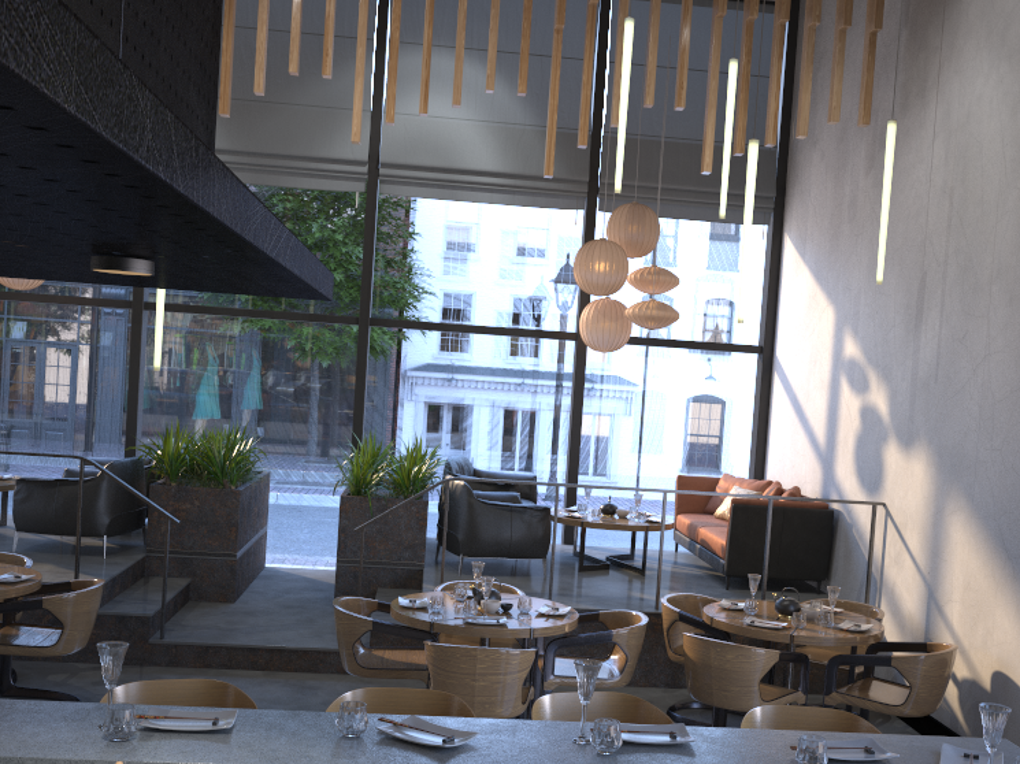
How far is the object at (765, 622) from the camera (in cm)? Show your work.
Edges: (743, 620), (788, 626)
Actual size ≈ 26.9 cm
Apparent size = √((788 − 743)² + (626 − 620)²) = 45 px
Focal length ≈ 1210 px
Distance = focal length × actual size ÷ apparent size = 1210 × 26.9 ÷ 45 = 723.3 cm
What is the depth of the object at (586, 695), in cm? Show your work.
Edges: (587, 658), (586, 743)
Actual size ≈ 24.0 cm
Apparent size = √((587 − 586)² + (743 − 658)²) = 85 px
Distance = focal length × actual size ÷ apparent size = 1210 × 24.0 ÷ 85 = 341.6 cm
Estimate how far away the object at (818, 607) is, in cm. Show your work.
Edges: (801, 613), (845, 609)
Actual size ≈ 28.3 cm
Apparent size = √((845 − 801)² + (613 − 609)²) = 44 px
Distance = focal length × actual size ÷ apparent size = 1210 × 28.3 ÷ 44 = 778.2 cm
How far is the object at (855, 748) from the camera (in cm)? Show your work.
Edges: (826, 756), (896, 753)
Actual size ≈ 20.0 cm
Apparent size = √((896 − 826)² + (756 − 753)²) = 70 px
Distance = focal length × actual size ÷ apparent size = 1210 × 20.0 ÷ 70 = 345.7 cm
